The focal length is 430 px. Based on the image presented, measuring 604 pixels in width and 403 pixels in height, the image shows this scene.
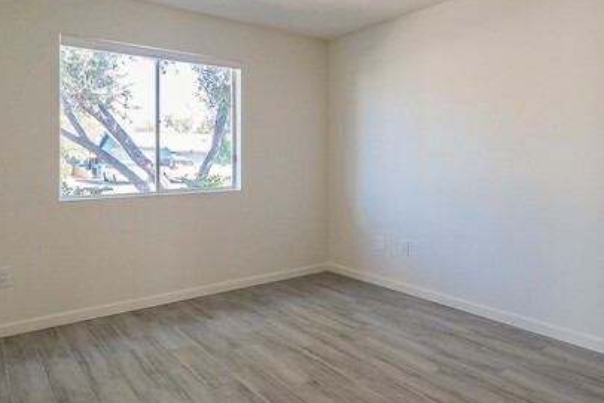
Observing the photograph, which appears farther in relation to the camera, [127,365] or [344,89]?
[344,89]

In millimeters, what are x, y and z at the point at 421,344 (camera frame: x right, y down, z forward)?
(812, 941, 2877)

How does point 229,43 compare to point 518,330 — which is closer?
point 518,330

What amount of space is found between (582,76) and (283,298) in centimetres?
293

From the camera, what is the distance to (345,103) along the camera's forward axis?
177 inches

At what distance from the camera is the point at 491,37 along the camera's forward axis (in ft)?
10.1

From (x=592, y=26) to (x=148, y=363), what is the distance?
350 centimetres

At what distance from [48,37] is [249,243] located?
2364mm

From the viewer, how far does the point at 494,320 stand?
3.23 metres

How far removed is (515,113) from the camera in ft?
9.79

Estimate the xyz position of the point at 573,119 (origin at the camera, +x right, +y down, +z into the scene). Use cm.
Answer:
(183, -55, 267)

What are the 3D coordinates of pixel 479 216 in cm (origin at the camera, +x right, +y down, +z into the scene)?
(142, 11, 328)

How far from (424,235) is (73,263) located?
2823 millimetres

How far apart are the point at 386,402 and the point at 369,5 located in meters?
2.97

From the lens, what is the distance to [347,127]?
177 inches

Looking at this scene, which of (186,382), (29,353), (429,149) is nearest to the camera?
(186,382)

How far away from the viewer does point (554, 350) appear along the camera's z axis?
2.71 meters

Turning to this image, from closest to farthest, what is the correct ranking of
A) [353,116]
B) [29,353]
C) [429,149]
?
[29,353] → [429,149] → [353,116]

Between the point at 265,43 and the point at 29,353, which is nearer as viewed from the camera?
the point at 29,353

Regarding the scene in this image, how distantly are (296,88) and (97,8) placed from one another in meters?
1.93

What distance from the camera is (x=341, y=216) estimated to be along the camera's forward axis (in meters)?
4.67

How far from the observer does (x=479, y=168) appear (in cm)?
325

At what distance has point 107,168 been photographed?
3.62 m
